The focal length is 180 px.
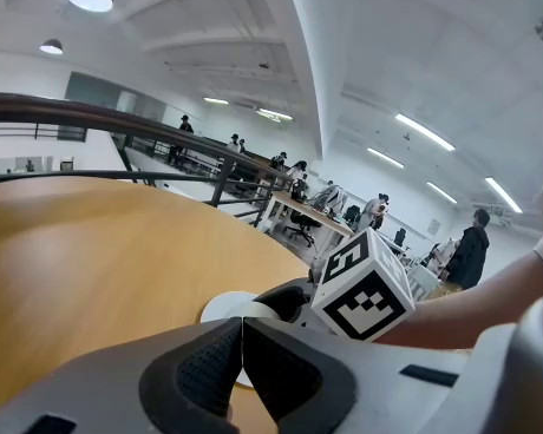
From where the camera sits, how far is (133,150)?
443.5 centimetres

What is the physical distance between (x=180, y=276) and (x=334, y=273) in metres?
0.235

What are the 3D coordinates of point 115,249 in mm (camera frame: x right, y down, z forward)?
(-263, 52, 228)

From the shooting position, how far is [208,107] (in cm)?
588.6

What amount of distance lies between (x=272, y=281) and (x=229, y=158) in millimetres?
1045

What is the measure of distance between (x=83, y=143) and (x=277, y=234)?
222.72 inches

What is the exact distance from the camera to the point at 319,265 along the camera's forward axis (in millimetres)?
201

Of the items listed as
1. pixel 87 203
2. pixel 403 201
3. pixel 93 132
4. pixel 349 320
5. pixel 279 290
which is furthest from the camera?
pixel 403 201

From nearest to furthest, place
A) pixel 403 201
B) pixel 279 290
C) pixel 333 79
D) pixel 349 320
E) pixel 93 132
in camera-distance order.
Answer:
pixel 349 320, pixel 279 290, pixel 333 79, pixel 93 132, pixel 403 201

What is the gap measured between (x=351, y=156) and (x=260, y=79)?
11.732 ft

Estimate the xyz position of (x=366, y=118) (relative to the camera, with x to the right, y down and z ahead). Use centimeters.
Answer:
(265.2, -269.0, 443.3)

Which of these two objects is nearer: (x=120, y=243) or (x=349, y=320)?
(x=349, y=320)

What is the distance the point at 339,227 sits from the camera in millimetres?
1910

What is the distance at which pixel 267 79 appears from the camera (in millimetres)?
4176

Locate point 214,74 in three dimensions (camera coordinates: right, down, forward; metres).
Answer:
(-1.603, -4.495, 4.598)

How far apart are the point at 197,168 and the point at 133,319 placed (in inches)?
199.87

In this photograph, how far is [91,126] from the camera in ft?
1.176

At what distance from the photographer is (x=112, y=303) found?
0.151 m

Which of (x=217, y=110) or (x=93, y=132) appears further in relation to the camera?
(x=217, y=110)

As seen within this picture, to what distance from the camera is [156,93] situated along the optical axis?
15.118 feet

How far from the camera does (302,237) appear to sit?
3.654 metres

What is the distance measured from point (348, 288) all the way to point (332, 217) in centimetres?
212.8

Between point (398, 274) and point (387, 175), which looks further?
point (387, 175)
